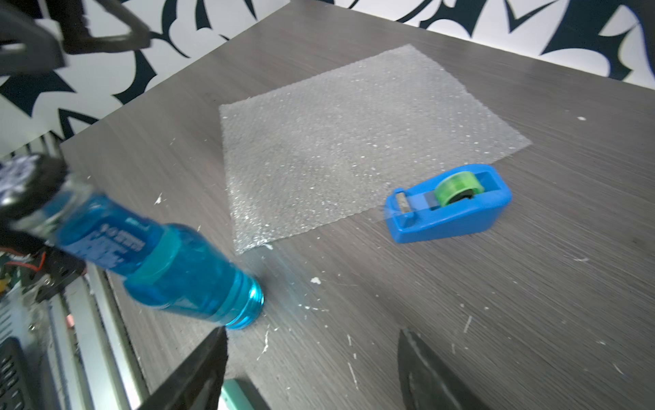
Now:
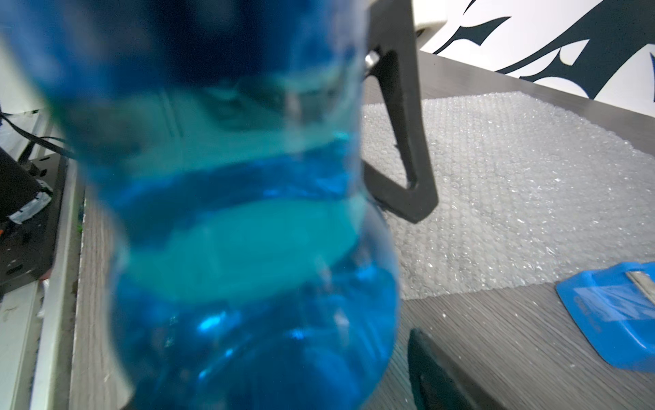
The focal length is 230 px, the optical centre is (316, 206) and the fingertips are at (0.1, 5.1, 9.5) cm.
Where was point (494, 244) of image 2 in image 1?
[353, 186]
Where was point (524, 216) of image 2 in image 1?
[376, 164]
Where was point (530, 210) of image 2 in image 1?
[381, 159]
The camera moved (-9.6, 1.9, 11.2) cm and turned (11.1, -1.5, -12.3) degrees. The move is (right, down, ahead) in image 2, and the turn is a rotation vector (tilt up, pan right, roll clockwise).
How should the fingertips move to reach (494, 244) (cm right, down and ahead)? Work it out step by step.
Same point in image 1: (353, 186)
Lens distortion: small
Without the rotation = (353, 186) rotated by (-11.1, 1.5, 12.3) degrees = (358, 239)
Shift in x = 358 − 494 = -136 px
Pixels from centre = 358 − 316 = 42 px
Depth = (focal length × move right − pixels from centre × move ahead) ÷ shift = (230 × (-9.6) − 42 × 11.2) ÷ (-136) = (-2208 − 470.4) ÷ (-136) = -2678.4 ÷ (-136) = 19.7 cm
Right of the camera ≈ 15.3 cm
Down from the camera ≈ 3.1 cm
From the fingertips = (right, down, depth) − fingertips = (15.3, 3.1, 19.7) − (0.1, 5.1, 9.5) = (15.2, -2.0, 10.2) cm
Between the fingers? no
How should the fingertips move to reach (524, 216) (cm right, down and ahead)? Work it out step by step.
Same point in image 1: (376, 164)
Lens distortion: small
Without the rotation = (376, 164) rotated by (-11.1, 1.5, 12.3) degrees = (385, 223)
Shift in x = 385 − 524 = -139 px
Pixels from centre = 385 − 316 = 69 px
Depth = (focal length × move right − pixels from centre × move ahead) ÷ shift = (230 × (-9.6) − 69 × 11.2) ÷ (-139) = (-2208 − 772.8) ÷ (-139) = -2980.8 ÷ (-139) = 21.4 cm
Right of the camera ≈ 19.5 cm
Down from the camera ≈ 0.9 cm
From the fingertips = (right, down, depth) − fingertips = (19.5, 0.9, 21.4) − (0.1, 5.1, 9.5) = (19.4, -4.2, 11.9) cm
Between the fingers? no
